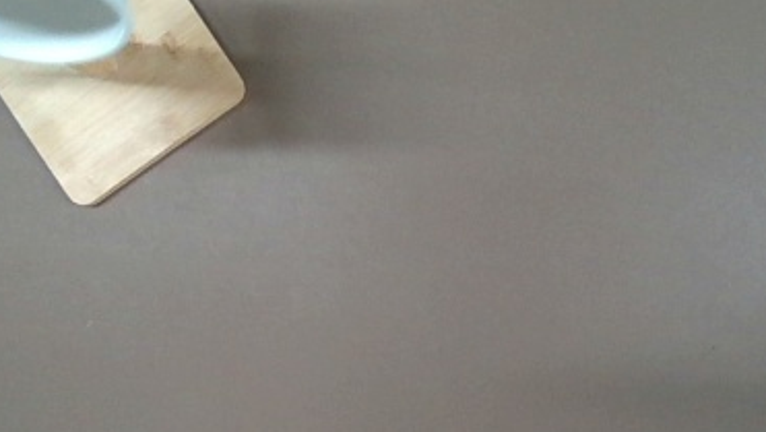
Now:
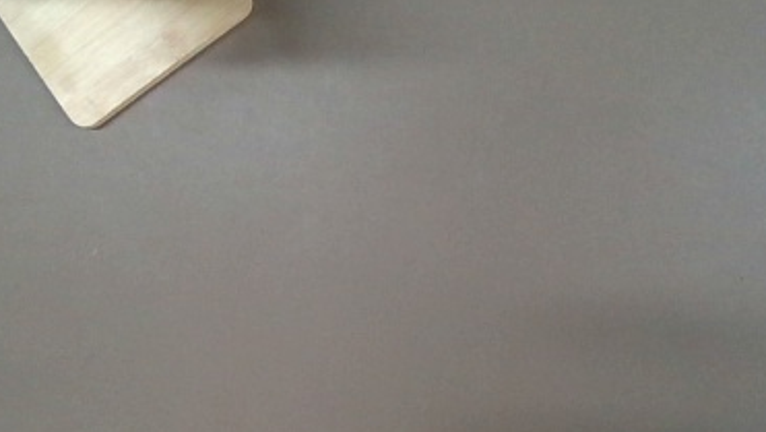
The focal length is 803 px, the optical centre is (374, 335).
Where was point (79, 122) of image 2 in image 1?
[77, 201]
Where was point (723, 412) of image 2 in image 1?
out of view
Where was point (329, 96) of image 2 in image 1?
[317, 176]
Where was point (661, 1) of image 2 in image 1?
[629, 88]
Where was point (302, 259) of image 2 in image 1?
[291, 330]
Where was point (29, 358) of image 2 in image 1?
[23, 427]
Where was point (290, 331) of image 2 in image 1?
[279, 400]
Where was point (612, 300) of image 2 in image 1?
[590, 369]
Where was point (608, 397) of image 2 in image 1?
out of view
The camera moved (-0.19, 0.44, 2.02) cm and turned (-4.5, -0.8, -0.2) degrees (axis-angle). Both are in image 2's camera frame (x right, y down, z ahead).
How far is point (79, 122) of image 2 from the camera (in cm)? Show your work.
In image 1: (77, 201)
Lens distortion: small
Corrected for the turn = (77, 201) rotated by (4.5, 0.8, 0.2) degrees = (86, 135)
Parallax in y = 135 − 122 = 13 px
Pixels from centre = 135 − 335 = -200 px
Depth = (focal length × move down − pixels from centre × move ahead) / parallax = (803 × 0.44 − (-200) × 2.02) / 13 = (353.32 − (-404)) / 13 = 757.32 / 13 = 58.3 cm
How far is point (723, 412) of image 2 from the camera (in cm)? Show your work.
In image 1: out of view, so can't triangulate
Depth by eye ≈ 59.9 cm
